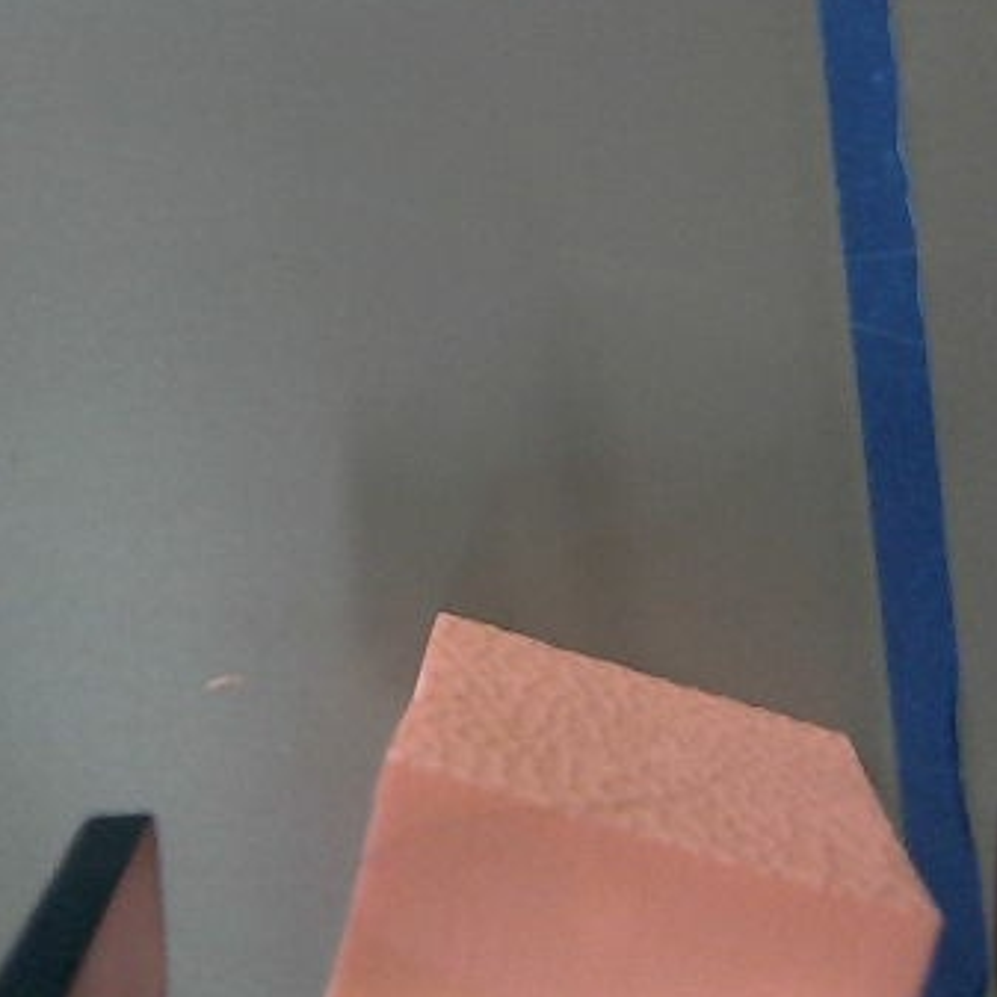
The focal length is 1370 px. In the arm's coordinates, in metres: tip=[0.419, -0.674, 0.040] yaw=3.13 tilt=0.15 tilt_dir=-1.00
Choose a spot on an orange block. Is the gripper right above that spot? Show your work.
Orange block: at (622, 859)
Where the gripper would land: (570, 839)
Error right in the picture ~ 0.006 m
Error up in the picture ~ 0.007 m
Picture right, in the arm's axes = (cos(yaw), sin(yaw)) = (cos(3.13), sin(3.13)) = (-1.000, 0.012)
Picture up, in the arm's axes = (-sin(yaw), cos(yaw)) = (-0.012, -1.000)
Move = error right * picture right + error up * picture up = 0.006 * (-1.000, 0.012) + 0.007 * (-0.012, -1.000) = (-0.006, -0.007) m
New position = tip + move = (0.419, -0.674) + (-0.006, -0.007) = (0.413, -0.681) m
Length of the move = sqrt((-0.006)**2 + (-0.007)**2) = 0.009 m
Lined up (within 0.02 m)? 0.009 < 0.02, so yes
